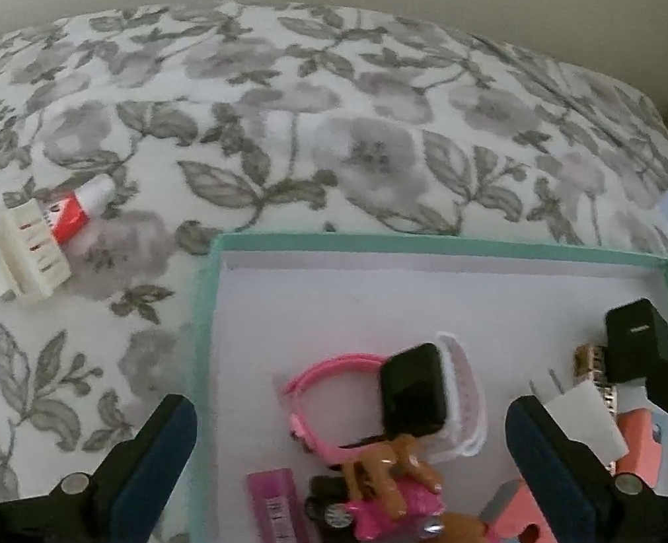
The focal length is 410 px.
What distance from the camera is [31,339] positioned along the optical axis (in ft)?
0.590

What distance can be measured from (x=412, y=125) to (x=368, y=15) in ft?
0.517

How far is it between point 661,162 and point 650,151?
0.052ft

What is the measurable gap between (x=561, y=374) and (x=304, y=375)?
0.141 meters

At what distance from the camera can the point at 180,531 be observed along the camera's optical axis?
5.89 inches

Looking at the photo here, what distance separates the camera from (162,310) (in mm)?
196

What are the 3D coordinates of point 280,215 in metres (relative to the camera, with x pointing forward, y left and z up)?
(0.223, 0.030, 0.031)

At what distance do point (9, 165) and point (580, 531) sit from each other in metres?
0.353

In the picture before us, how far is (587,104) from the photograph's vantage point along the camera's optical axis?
1.033ft

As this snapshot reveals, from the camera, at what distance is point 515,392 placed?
0.189 metres

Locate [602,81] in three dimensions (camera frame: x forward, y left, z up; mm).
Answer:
(341, -294, 215)

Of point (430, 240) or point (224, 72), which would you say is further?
point (224, 72)

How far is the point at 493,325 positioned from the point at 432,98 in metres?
0.179

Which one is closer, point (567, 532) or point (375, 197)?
point (567, 532)

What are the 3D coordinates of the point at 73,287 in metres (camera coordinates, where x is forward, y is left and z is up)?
(0.196, 0.147, -0.008)

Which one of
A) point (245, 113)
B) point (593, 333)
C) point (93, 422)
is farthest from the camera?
point (245, 113)

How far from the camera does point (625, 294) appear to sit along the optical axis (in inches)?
8.72

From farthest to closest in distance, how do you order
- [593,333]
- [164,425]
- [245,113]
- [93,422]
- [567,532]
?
[245,113] > [593,333] > [93,422] > [164,425] > [567,532]

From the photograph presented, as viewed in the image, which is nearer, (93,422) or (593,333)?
(93,422)

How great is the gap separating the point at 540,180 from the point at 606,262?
0.072 metres

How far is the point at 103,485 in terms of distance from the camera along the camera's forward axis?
0.066 m

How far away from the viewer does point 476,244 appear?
0.644ft

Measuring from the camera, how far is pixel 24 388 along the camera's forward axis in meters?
0.168
